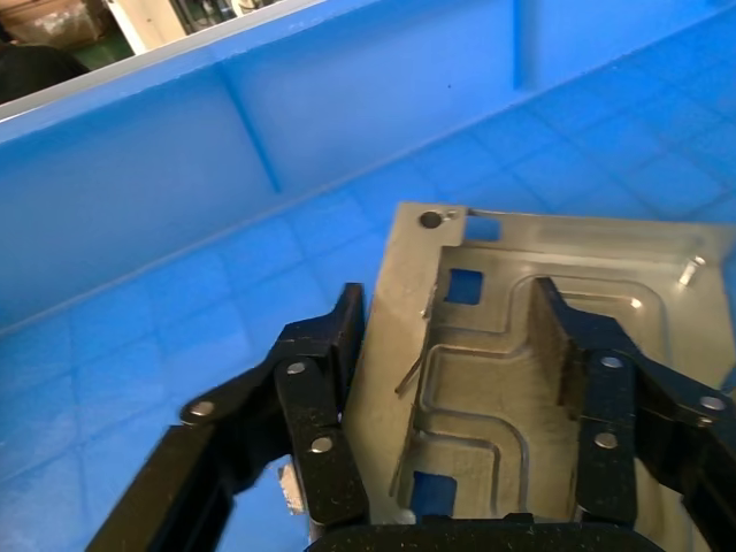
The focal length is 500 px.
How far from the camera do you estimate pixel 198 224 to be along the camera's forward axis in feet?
0.96

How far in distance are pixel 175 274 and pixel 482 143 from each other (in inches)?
7.79

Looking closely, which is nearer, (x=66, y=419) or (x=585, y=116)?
(x=66, y=419)

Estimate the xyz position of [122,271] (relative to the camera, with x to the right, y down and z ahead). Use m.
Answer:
(-0.139, -0.002, 0.298)

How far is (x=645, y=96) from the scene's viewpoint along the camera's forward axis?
0.987 feet

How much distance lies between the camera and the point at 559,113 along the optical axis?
30.9 centimetres

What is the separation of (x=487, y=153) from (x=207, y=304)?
0.18m

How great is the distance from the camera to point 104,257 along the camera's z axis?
286 mm

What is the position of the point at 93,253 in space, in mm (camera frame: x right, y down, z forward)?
(-147, -12, 282)

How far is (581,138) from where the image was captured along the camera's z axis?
288 millimetres

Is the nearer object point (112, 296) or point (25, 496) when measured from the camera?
point (25, 496)

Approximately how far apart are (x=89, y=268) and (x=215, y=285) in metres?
0.07

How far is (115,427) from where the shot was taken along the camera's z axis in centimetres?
23.5

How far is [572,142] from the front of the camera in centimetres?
28.8

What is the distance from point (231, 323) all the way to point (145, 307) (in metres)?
0.06

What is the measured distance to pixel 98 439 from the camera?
233 millimetres

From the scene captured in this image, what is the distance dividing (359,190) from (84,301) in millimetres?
168

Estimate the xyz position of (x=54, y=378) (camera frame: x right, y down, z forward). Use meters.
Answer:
(-0.157, 0.052, 0.264)

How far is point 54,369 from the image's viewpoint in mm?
269

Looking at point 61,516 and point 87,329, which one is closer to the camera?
point 61,516

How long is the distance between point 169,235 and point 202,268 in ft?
0.09
